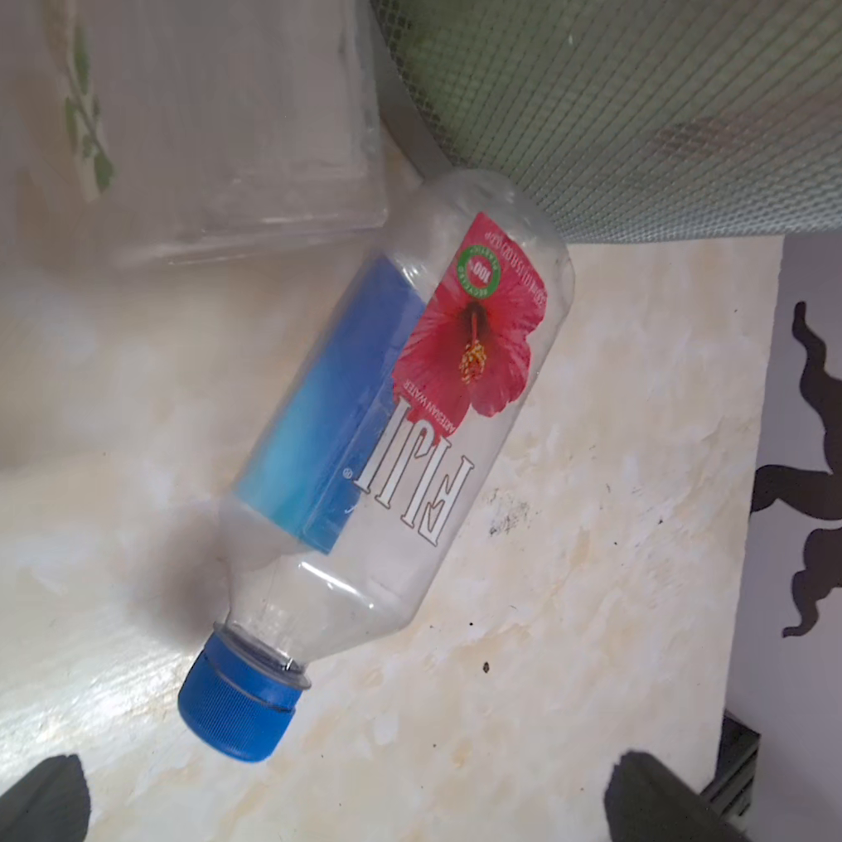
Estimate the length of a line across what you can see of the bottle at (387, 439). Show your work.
True span: about 16.0 cm
Opposite edges: (210, 743), (528, 200)
Apparent span = sqrt((528 - 210)^2 + (743 - 200)^2) = 629 px
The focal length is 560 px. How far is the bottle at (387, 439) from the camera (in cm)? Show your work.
Depth = focal length * true span / apparent span = 560 * 16.0 / 629 = 14.2 cm
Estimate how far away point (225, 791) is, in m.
0.193
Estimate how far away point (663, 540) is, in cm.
33.9
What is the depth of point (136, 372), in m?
0.151
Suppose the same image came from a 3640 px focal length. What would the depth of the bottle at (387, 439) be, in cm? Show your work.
Depth = focal length * true span / apparent span = 3640 * 16.0 / 629 = 92.6 cm
